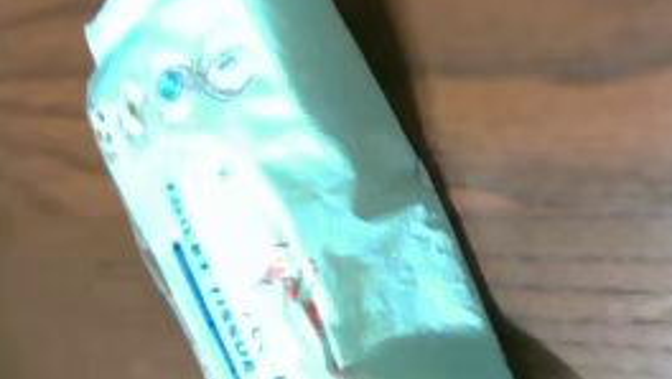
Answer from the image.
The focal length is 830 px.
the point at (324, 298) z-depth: 14 cm
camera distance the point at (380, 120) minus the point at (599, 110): 2 cm
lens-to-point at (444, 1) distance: 14 cm
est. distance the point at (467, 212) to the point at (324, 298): 3 cm
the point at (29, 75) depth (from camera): 26 cm
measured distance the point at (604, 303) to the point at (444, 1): 6 cm
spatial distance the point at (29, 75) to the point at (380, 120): 15 cm
